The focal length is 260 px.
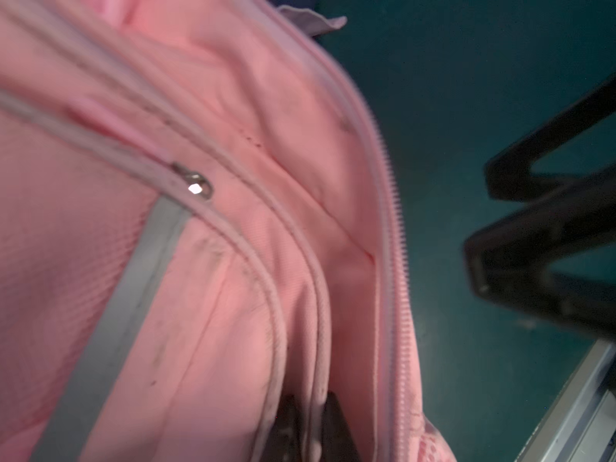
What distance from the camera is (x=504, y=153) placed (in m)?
0.100

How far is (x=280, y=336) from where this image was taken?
0.082 m

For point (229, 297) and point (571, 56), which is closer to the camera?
point (229, 297)

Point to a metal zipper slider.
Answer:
(197, 186)

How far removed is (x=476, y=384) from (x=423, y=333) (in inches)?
2.06

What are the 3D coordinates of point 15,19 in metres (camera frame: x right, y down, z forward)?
(-0.063, -0.043, 0.058)

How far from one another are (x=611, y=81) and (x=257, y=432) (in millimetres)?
147

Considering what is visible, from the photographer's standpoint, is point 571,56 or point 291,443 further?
point 571,56

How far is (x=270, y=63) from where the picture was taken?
77 millimetres

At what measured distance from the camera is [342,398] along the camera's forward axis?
0.087m

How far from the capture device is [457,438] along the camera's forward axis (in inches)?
6.22

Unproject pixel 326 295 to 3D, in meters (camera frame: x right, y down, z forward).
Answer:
(0.007, 0.022, 0.091)

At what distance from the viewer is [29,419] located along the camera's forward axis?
6.2 centimetres

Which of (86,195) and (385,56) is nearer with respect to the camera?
(86,195)

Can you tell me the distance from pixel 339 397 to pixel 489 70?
0.882ft

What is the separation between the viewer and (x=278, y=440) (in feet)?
0.222

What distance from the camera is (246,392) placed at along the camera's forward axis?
3.01 inches

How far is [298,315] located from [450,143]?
180 millimetres
